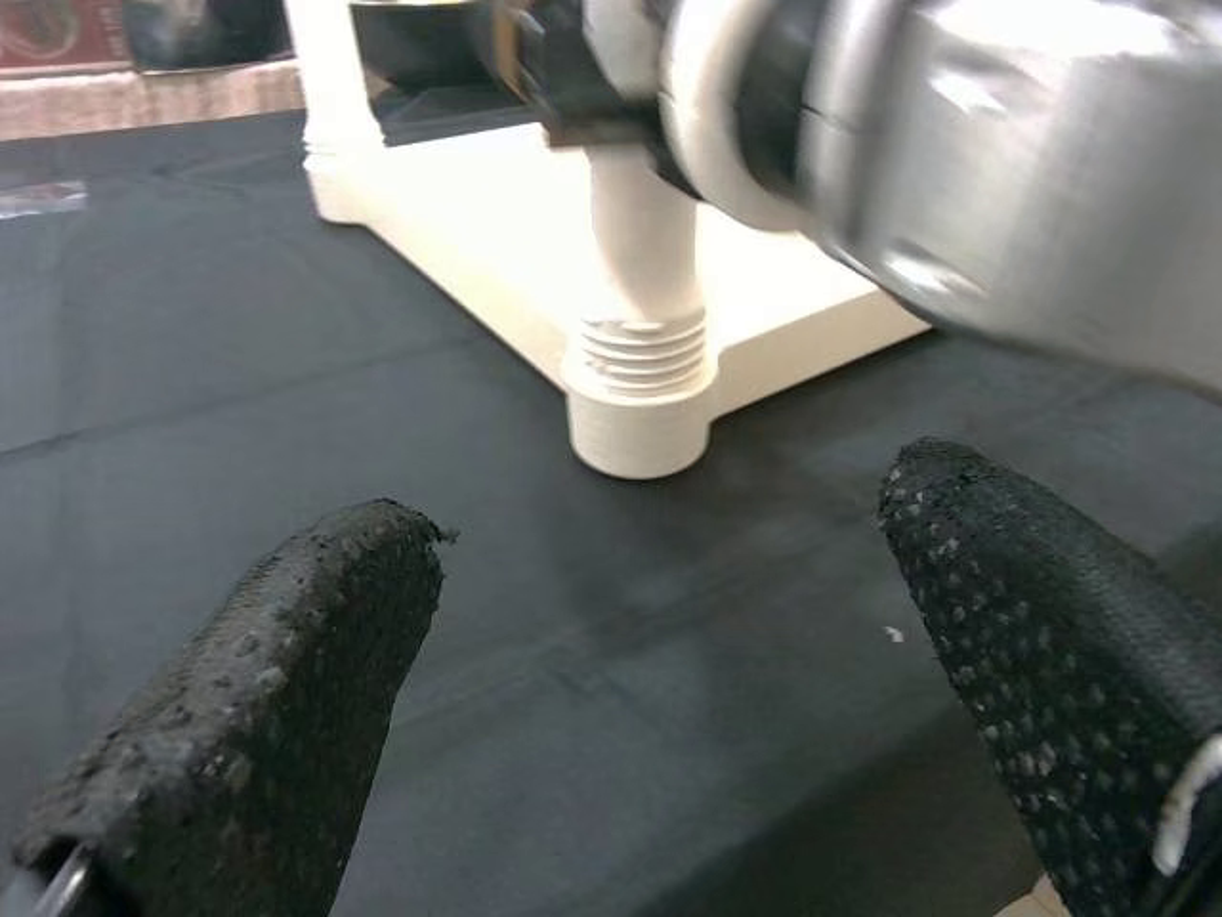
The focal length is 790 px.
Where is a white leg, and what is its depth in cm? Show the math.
Location: (638, 362)
Opposite edges: (577, 312), (703, 312)
Span in pixels = 703 - 577 = 126 px
Physical span ≈ 4.4 cm
Depth = focal length * physical span / span in pixels = 790 * 4.4 / 126 = 27.6 cm
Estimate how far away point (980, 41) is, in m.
0.094
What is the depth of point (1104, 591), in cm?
6.7
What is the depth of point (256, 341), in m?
0.381
